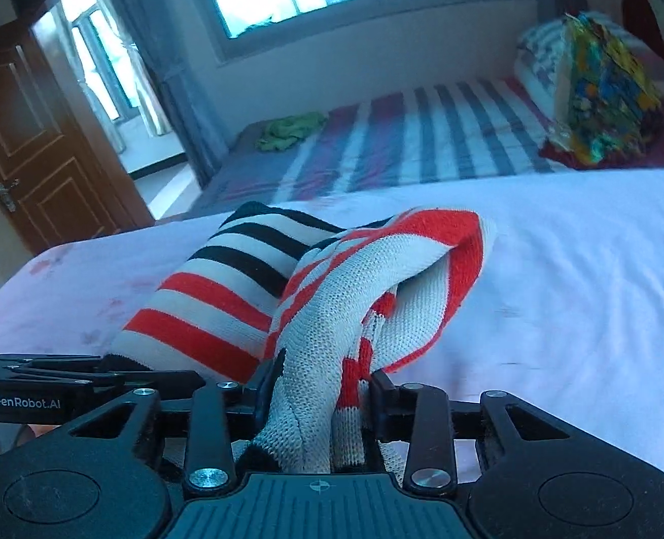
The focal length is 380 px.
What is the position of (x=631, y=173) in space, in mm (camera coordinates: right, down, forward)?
(377, -123, 351)

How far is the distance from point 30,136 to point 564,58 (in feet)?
8.81

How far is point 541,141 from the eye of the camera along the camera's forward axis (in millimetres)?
988

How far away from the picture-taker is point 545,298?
0.892ft

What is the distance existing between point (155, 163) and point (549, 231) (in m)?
3.79

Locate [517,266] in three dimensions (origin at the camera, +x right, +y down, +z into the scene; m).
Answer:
(0.163, -0.003, 0.303)

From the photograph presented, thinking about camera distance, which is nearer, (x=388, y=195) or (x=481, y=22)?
(x=388, y=195)

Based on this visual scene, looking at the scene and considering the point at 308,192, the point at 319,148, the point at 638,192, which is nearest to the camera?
the point at 638,192

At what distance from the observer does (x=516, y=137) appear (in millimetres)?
1045

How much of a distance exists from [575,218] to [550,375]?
192 mm

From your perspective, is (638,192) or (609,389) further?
(638,192)

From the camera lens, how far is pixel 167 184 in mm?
2973

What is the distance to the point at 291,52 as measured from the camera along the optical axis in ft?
5.28

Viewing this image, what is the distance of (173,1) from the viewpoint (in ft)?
4.59

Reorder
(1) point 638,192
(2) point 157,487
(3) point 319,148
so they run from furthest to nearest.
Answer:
(3) point 319,148 → (1) point 638,192 → (2) point 157,487

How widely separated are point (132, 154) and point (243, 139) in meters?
2.43

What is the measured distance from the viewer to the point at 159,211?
259.6 cm

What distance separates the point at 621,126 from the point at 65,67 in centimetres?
303.7

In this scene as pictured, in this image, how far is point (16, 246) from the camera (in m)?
1.64

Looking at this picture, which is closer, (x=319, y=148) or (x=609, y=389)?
(x=609, y=389)

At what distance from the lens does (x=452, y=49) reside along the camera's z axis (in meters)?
1.47

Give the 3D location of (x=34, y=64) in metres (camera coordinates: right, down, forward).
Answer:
(-1.895, -1.341, 1.582)

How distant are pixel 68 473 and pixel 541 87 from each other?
149.9 cm
